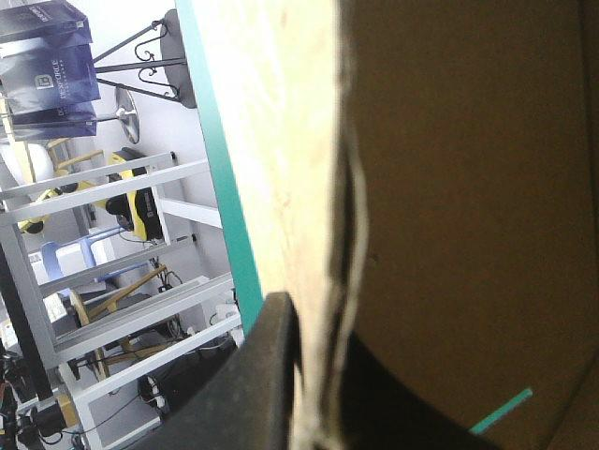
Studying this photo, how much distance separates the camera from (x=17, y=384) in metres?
2.956

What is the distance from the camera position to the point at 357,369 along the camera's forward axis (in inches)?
3.12

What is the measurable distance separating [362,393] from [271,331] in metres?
0.027

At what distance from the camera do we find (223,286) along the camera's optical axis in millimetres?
3486

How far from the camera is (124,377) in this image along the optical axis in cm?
303.2

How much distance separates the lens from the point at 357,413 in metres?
0.066

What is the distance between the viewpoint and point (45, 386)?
9.408 feet

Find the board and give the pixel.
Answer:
[450,187]

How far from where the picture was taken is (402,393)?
7.2cm

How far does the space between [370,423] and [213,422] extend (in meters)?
0.022

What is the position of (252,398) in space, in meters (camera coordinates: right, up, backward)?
(-0.006, -0.030, -0.071)

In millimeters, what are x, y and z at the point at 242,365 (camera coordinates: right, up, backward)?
(-9, -29, -83)

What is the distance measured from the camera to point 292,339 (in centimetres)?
9.7
